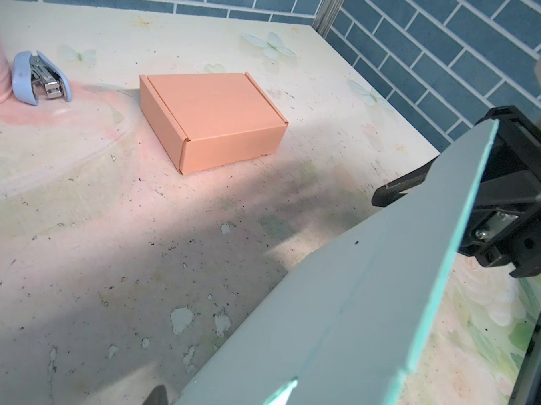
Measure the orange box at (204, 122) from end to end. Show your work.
Actual size ≈ 17.0 cm
Opposite edges: (150, 124), (287, 121)
Size in pixels = √((287 − 150)² + (124 − 121)²) = 137 px
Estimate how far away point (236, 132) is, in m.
0.30
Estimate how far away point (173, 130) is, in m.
0.28
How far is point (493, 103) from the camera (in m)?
0.53
